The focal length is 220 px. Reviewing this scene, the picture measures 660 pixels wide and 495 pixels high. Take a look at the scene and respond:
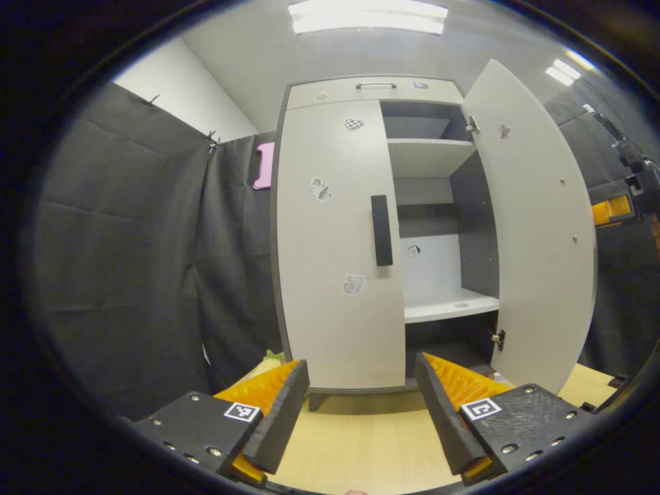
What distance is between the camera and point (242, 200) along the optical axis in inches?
44.64

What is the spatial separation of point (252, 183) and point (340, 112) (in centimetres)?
81.4

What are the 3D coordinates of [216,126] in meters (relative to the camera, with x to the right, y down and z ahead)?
(-1.309, -1.494, 1.836)

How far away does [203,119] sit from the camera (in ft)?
5.26

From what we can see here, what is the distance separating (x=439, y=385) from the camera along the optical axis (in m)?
0.09

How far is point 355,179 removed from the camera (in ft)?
1.50

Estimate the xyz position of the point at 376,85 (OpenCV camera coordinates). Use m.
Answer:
(0.114, -0.552, 0.477)

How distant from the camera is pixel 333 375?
43.2 cm

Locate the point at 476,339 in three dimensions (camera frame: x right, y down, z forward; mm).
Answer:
(439, 323, 507)

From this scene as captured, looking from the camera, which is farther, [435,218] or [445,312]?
[435,218]

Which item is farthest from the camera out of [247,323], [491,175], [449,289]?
[247,323]

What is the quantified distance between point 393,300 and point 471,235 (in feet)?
1.21

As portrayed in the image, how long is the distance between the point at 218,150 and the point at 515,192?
1.53 metres

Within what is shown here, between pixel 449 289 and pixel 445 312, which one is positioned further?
pixel 449 289

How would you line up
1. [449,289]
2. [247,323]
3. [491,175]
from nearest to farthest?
[491,175] → [449,289] → [247,323]

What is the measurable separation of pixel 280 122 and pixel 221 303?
3.239 ft

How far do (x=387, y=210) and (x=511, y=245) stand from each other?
286 mm

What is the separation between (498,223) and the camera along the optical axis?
0.39m

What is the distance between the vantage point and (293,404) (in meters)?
0.10

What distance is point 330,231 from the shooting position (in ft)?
1.50

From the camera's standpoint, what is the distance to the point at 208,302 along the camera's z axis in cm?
101.9

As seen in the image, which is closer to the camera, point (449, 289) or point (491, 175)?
point (491, 175)

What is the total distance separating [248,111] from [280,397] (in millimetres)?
3506
